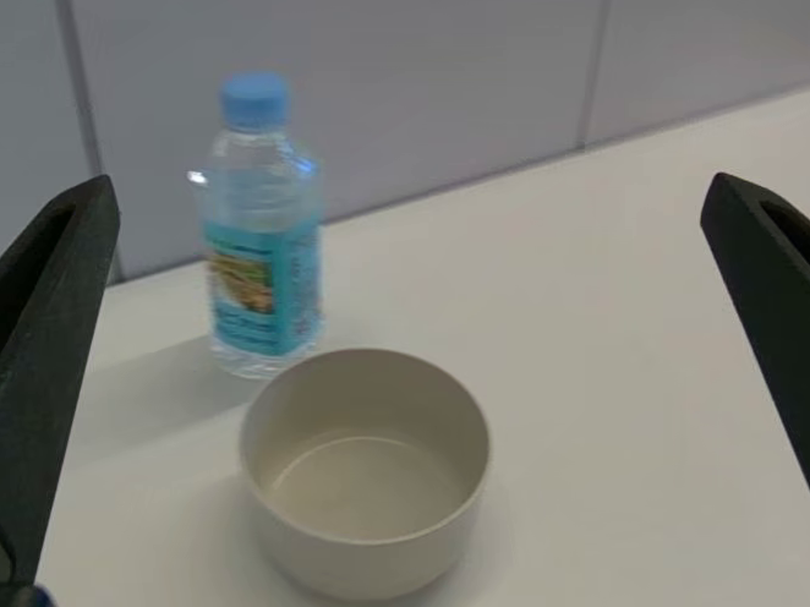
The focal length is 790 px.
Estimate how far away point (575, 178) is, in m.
0.66
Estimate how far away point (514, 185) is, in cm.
65.2
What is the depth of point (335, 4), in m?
0.51
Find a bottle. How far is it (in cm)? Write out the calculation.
Pixel: (260, 192)
Edges: (204, 232), (320, 217)
Span in pixels = sqrt((320 - 204)**2 + (232 - 217)**2) = 117 px
Real span ~ 6.2 cm
Depth = focal length * real span / span in pixels = 790 * 6.2 / 117 = 41.9 cm
